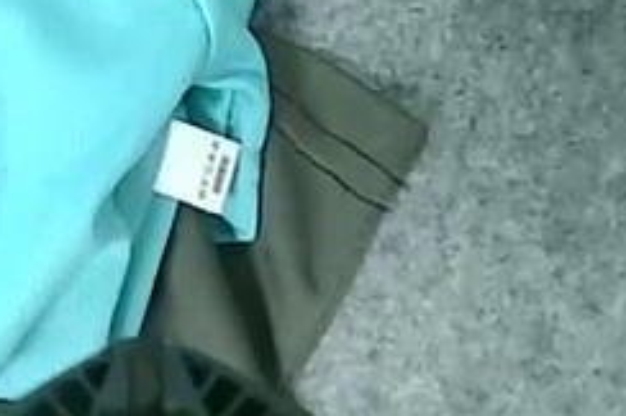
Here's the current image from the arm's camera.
- Could you tell me the width of the small tag at pixel 201,168 (millimeters)?
= 13
